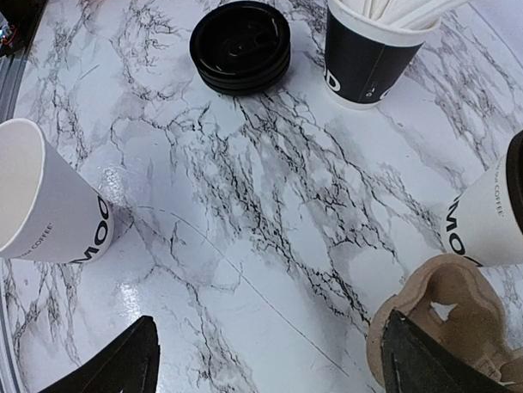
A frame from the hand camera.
If the lid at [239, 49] were moved halfway toward the brown pulp cup carrier, would it then be left of the brown pulp cup carrier in the camera's view?
[A] yes
[B] no
Answer: A
With y measured upward from the image's bottom edge, is the y of the brown pulp cup carrier less than the y of the marble?
[A] yes
[B] no
Answer: A
In a mirror-image copy of this picture, where would the lid be relative to the brown pulp cup carrier: right or left?
[A] left
[B] right
Answer: B
If you cropped rows off the top of the photo one at a time, which of the marble or the brown pulp cup carrier would disappear first?
[A] the marble
[B] the brown pulp cup carrier
Answer: A
